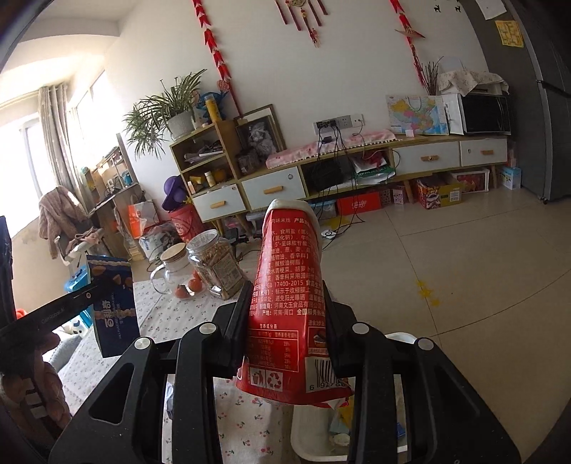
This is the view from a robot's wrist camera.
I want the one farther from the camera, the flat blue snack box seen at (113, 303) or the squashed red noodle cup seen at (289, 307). the flat blue snack box
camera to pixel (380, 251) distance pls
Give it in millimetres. roughly 966 millimetres
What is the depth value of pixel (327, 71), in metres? roughly 1.137 metres
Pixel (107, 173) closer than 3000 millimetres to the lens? yes
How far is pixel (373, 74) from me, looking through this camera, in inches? roughly 42.4 inches
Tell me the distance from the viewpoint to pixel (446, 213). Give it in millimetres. roughly 1014 millimetres
